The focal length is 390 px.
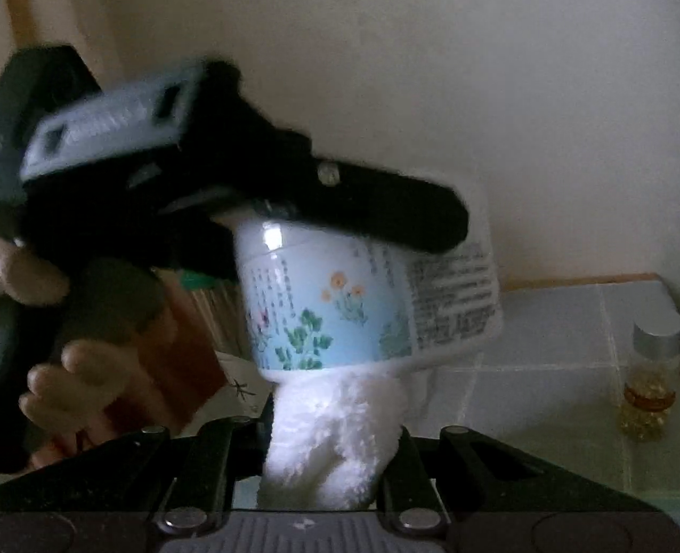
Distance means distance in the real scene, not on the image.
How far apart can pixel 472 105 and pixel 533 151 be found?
0.09 m

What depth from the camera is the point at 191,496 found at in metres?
0.06

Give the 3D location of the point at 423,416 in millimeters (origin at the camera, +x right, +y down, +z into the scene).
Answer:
(73, 119, 326)

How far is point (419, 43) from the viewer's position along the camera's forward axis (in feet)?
1.49

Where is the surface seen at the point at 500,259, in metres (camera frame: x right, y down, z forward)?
(0.218, -0.026, 0.517)

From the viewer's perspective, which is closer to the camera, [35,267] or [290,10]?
[35,267]

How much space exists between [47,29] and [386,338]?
0.72 meters

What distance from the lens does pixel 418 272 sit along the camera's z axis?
0.11 meters

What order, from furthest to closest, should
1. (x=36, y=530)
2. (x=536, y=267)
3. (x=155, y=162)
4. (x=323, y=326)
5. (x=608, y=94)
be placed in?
1. (x=536, y=267)
2. (x=608, y=94)
3. (x=323, y=326)
4. (x=155, y=162)
5. (x=36, y=530)

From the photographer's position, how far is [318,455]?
0.264ft

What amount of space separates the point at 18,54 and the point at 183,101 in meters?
0.12

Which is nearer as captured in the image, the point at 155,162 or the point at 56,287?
the point at 155,162

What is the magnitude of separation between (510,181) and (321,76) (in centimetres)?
29.4

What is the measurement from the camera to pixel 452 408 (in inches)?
12.74

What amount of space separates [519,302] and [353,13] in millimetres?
439

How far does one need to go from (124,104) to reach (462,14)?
1.617 feet

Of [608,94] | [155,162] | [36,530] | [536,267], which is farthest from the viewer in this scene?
[536,267]

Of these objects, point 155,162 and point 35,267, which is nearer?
point 155,162

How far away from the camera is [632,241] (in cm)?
41.8

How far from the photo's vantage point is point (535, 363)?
341 mm

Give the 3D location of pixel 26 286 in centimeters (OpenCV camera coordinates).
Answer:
(-10.7, 0.0, 10.8)

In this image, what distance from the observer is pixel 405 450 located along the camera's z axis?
0.264ft

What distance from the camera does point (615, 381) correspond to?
27.5 cm
